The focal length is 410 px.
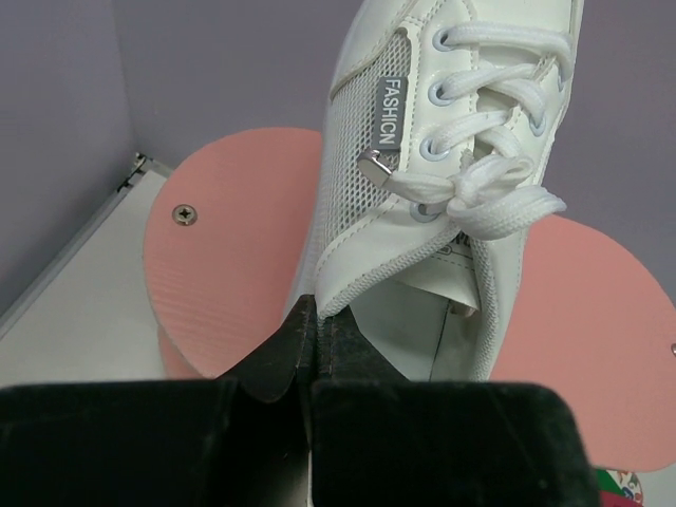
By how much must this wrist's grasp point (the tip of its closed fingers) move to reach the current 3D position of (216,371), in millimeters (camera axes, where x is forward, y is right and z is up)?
(44, -53, -36)

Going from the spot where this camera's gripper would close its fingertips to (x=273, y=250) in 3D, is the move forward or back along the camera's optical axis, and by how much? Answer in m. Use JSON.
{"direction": "forward", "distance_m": 0.078}

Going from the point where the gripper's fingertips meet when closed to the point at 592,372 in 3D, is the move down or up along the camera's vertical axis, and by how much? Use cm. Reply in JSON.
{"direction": "down", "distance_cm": 5.8}

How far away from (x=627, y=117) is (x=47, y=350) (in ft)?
2.082

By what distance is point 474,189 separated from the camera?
0.343 feet

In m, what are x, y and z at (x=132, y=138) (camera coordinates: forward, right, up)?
(0.599, -0.304, 0.176)

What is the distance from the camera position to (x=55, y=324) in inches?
19.41

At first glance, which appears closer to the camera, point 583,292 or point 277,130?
point 277,130

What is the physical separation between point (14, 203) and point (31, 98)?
0.385 feet

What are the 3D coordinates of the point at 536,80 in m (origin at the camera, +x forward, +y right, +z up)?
(0.126, 0.060, 0.055)

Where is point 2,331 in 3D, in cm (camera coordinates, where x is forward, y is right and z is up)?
(47.6, -39.4, -8.3)

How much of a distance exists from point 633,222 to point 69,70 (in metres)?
0.585

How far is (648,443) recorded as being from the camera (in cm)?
26.2

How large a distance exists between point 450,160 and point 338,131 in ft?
0.140

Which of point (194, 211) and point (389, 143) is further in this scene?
point (194, 211)

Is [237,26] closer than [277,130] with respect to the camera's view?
No

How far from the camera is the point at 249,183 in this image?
0.241 m

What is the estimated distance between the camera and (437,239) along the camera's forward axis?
0.112m

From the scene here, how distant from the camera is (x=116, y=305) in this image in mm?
525

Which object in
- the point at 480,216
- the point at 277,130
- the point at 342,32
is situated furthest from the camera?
the point at 342,32

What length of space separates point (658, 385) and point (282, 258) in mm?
275

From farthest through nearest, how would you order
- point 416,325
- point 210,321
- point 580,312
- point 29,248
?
point 29,248, point 580,312, point 210,321, point 416,325

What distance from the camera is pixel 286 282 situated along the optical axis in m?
0.223

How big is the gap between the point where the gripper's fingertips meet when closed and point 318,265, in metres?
0.027

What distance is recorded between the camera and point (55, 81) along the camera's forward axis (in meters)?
0.403

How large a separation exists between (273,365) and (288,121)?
422mm

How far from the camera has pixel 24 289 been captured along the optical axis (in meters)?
0.508
